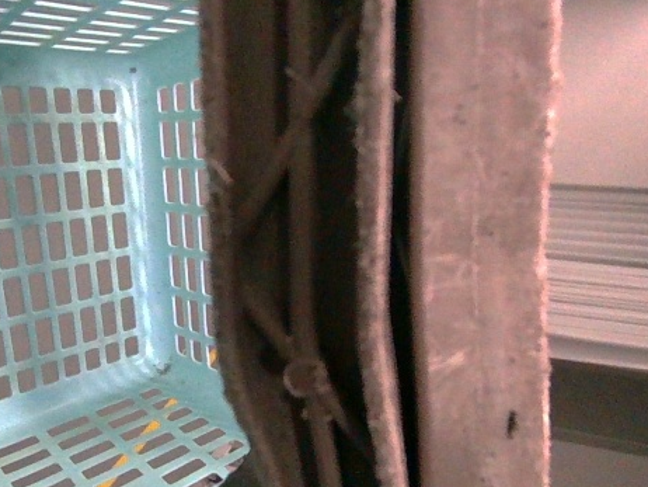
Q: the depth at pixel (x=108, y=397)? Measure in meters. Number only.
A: 0.34
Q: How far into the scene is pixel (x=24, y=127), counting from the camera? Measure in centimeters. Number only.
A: 29
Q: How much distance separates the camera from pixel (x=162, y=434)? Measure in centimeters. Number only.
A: 31
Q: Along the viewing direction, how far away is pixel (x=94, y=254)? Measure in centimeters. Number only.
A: 33
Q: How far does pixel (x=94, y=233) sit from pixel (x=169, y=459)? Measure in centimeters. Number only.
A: 14
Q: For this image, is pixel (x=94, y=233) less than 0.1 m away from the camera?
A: no
